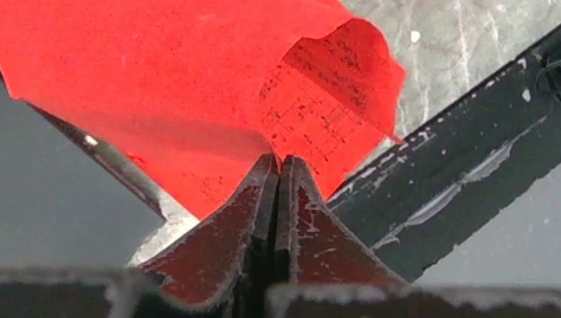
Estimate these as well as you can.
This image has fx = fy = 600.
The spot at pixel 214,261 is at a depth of 8.4 cm.
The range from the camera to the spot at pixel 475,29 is 53.5 cm.
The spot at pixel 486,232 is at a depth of 57.7 cm.
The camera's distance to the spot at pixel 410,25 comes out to 51.7 cm.
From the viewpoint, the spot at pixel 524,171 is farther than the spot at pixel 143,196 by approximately 11.5 cm.
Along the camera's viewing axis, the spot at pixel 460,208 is 56.2 cm out.
